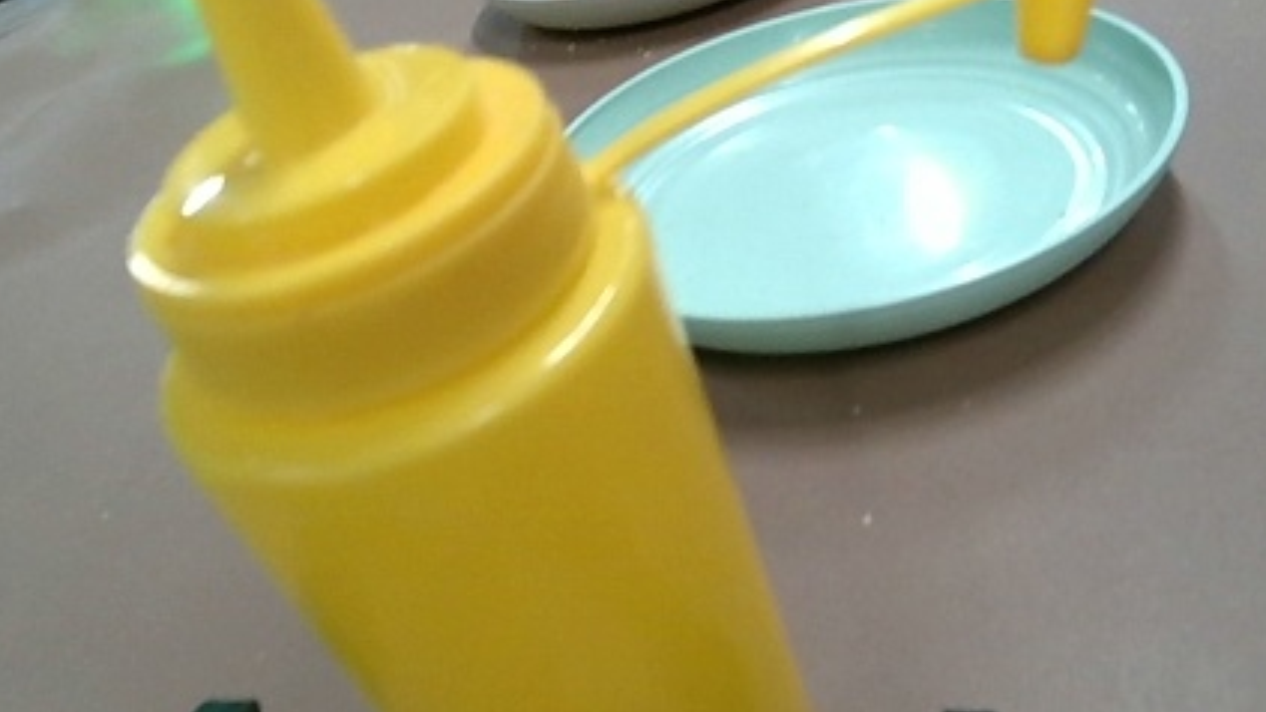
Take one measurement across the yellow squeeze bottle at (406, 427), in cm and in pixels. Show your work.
Physical span: about 4.2 cm
Opposite edges: (209, 495), (676, 335)
Span in pixels = sqrt((676 - 209)^2 + (495 - 335)^2) = 494 px
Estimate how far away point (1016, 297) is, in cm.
28.7
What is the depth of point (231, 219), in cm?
8.7
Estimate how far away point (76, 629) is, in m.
0.293
